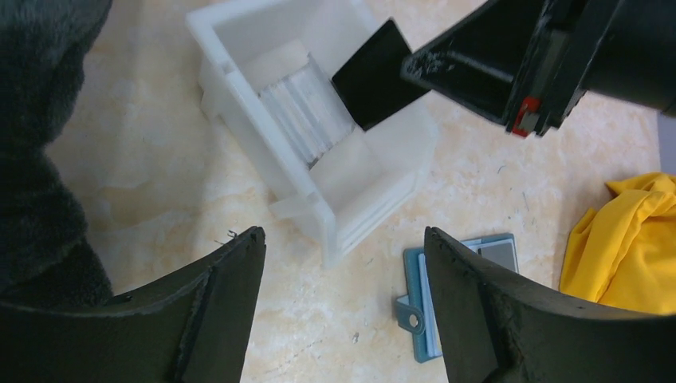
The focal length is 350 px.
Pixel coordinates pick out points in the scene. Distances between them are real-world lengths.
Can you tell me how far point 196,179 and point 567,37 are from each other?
235 mm

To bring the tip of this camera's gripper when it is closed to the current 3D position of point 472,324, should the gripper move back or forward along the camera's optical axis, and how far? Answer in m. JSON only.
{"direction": "back", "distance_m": 0.055}

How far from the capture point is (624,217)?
0.40 metres

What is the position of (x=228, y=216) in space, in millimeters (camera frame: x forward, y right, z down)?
(257, -86, 19)

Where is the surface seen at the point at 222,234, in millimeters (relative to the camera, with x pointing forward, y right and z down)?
(253, -90, 32)

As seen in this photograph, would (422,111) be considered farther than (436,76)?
Yes

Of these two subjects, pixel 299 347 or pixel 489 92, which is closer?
pixel 489 92

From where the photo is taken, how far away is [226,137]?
26.5 cm

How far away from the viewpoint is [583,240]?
43.9 cm

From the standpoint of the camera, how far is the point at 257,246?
137 mm

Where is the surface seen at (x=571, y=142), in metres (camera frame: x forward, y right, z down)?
(0.488, 0.327, -0.070)

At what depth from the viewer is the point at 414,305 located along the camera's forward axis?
0.32 metres

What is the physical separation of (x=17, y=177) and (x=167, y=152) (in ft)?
0.47

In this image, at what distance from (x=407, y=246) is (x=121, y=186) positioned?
0.24 m

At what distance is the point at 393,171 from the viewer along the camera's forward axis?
0.996 feet

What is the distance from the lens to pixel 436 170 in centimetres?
35.9

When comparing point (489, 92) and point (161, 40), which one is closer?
point (489, 92)

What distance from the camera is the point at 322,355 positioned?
0.28 m

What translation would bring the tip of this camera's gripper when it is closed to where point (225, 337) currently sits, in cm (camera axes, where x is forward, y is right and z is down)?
(-4.6, -3.6, 2.5)

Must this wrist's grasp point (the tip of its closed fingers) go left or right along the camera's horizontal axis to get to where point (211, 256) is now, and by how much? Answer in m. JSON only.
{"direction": "left", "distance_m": 0.043}

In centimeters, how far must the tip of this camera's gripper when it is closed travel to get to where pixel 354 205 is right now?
14.1

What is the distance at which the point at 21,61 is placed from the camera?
9.6 centimetres

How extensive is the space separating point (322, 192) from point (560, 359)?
24.6 cm

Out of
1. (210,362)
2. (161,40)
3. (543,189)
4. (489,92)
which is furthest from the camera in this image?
(543,189)

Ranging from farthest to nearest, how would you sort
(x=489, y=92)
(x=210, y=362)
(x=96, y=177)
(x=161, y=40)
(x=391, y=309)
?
1. (x=391, y=309)
2. (x=161, y=40)
3. (x=96, y=177)
4. (x=489, y=92)
5. (x=210, y=362)

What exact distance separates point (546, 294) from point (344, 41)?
0.24 metres
